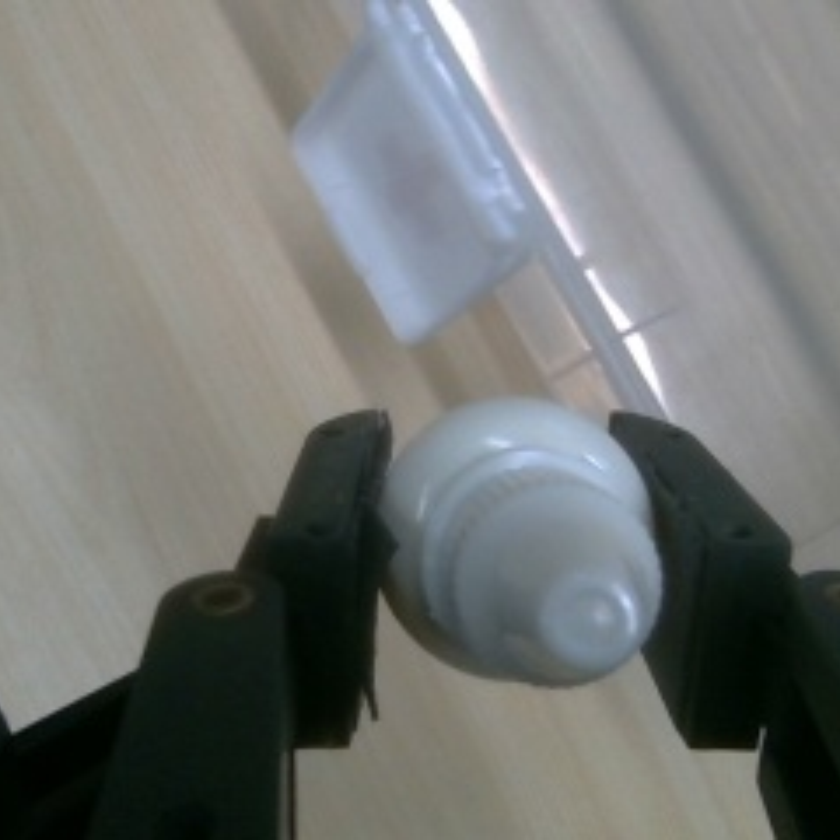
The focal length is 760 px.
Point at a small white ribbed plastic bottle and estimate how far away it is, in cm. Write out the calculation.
Location: (523, 533)
Opposite edges: (395, 548), (653, 537)
Apparent span = √((653 − 395)² + (548 − 537)²) = 258 px
Actual span ≈ 2.7 cm
Depth = focal length × actual span / apparent span = 760 × 2.7 / 258 = 8.0 cm
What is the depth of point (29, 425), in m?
0.259
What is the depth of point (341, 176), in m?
0.211
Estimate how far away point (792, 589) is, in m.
0.071
